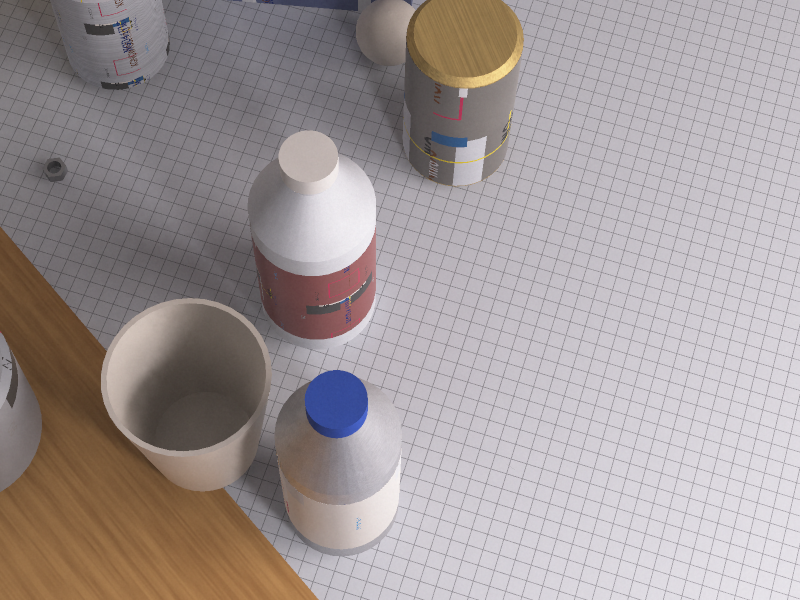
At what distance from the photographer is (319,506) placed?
808mm

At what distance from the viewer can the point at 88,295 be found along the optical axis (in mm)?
953

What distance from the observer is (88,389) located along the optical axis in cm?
92.7

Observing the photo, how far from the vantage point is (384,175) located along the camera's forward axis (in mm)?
990

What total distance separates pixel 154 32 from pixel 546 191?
26.1cm

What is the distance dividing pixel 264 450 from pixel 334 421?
0.568ft

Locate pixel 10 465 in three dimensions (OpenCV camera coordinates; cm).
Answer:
(-21.5, 9.1, 87.7)

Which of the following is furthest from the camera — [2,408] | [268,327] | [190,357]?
[268,327]

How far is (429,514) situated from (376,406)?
136 mm

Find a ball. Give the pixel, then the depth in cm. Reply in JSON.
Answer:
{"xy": [384, 31], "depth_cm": 98.8}

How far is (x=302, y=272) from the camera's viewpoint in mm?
845

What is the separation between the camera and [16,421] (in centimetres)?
85.5

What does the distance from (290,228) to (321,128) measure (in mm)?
193

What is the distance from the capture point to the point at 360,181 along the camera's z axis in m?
0.840

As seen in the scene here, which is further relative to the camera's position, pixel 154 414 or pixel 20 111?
pixel 20 111

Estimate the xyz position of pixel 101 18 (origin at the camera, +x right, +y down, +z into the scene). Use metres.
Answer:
(-0.175, -0.165, 0.935)

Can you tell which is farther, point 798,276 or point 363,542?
point 798,276

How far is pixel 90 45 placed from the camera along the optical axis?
0.962 meters
